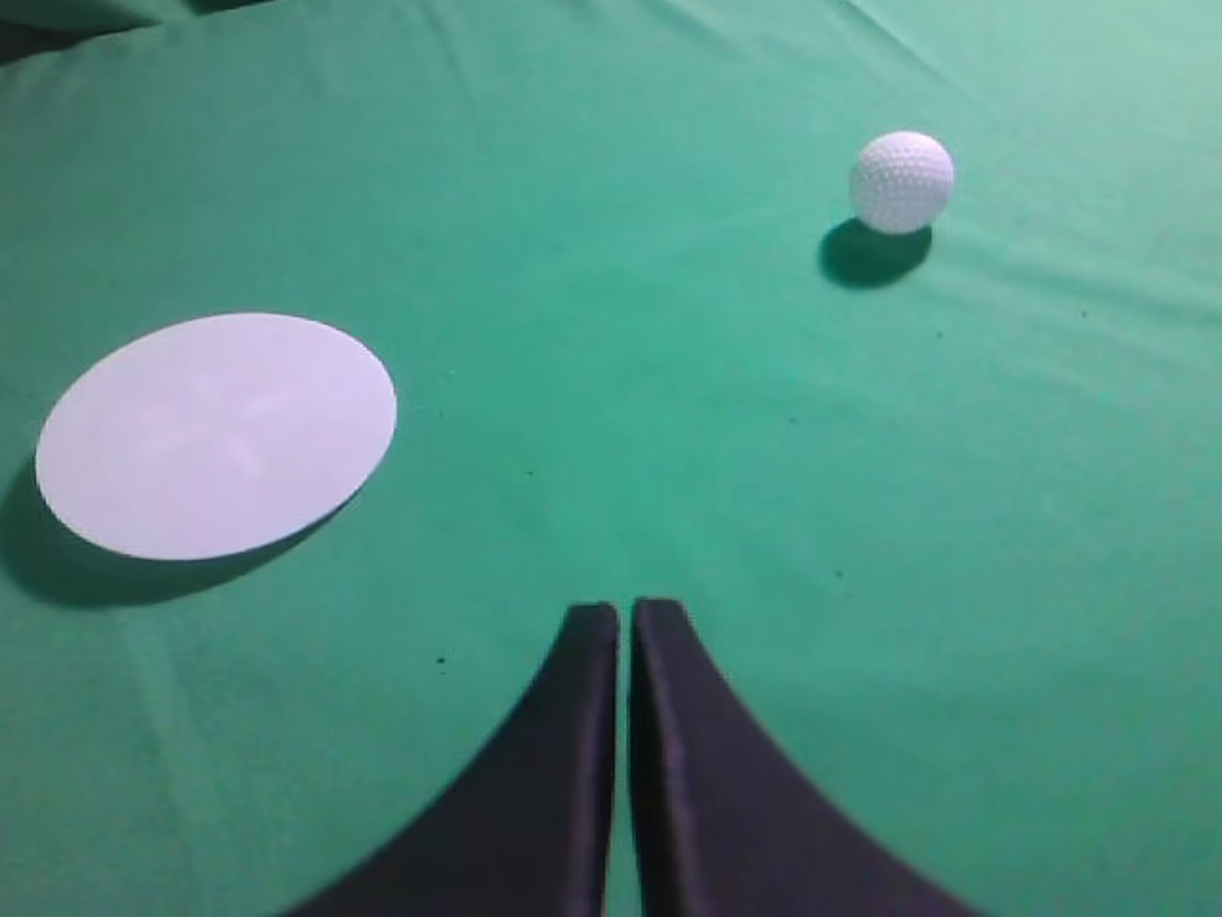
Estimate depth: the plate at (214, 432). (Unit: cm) From the viewpoint of this photo, the plate at (214, 432) is 33 cm away.
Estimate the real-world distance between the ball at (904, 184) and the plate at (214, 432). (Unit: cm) Taking depth into account, the ball at (904, 184) and the plate at (214, 432) are 27 cm apart.
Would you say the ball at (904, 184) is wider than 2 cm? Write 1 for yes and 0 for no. 1
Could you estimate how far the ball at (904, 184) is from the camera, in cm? In this image, the depth of the ball at (904, 184) is roughly 36 cm.
